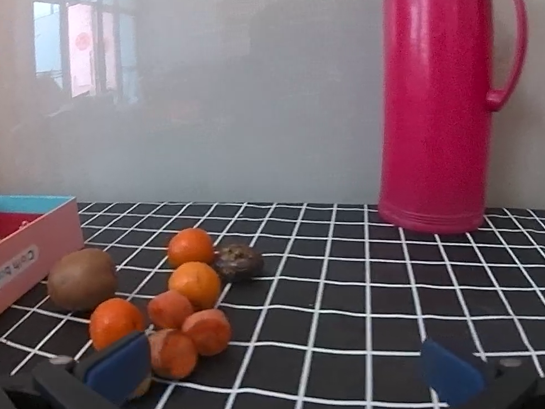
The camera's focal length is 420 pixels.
- Suppose I flip the picture like a mirror. Where does the glossy pink plastic thermos land relative to the tangerines near <193, 284>: right or left?
1) right
2) left
- 2
- In pixel coordinates with the origin at the top-left and y increasing downward, which has the smaller y value: the tangerines near <193, 284> or the glossy pink plastic thermos?
1) the glossy pink plastic thermos
2) the tangerines
- 1
- To crop the glossy pink plastic thermos out of this picture while leaving the tangerines near <193, 284> in, which edge, left or right, should the crop come from?
1) right
2) left
- 1
- Sweeping upward from the bottom border of the picture, would the tangerines near <193, 284> be reached before the glossy pink plastic thermos?
1) no
2) yes
- 2
